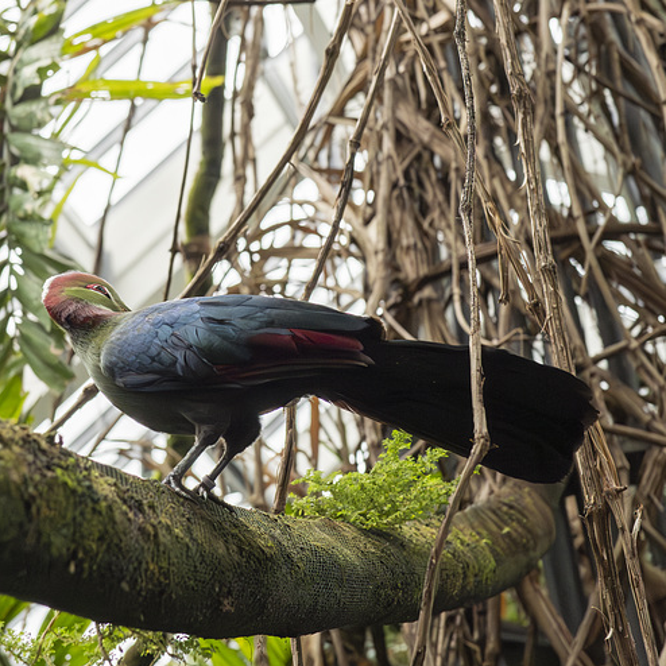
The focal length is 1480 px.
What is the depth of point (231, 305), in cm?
111.4
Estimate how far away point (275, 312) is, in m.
1.099
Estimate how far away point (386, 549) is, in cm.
114.9
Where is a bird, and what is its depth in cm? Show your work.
Location: (298, 360)
Endpoints: (47, 312), (589, 421)
Size in pixels = sqrt((589 - 47)^2 + (421 - 312)^2) = 553 px
True size: about 42.0 cm
Distance = focal length * true size / size in pixels = 1480 * 42.0 / 553 = 112.4 cm
